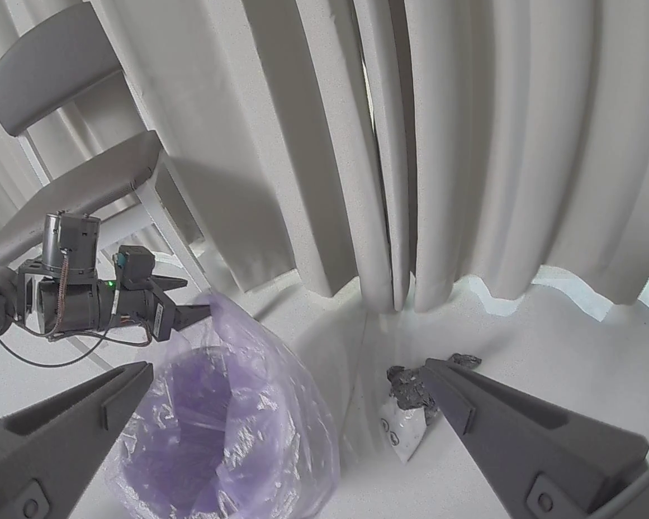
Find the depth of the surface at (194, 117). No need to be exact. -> 43 cm
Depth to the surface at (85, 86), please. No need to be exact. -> 47 cm
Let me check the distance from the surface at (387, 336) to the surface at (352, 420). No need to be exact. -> 18 cm
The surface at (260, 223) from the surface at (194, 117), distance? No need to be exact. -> 27 cm
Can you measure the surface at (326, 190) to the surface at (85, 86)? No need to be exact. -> 64 cm
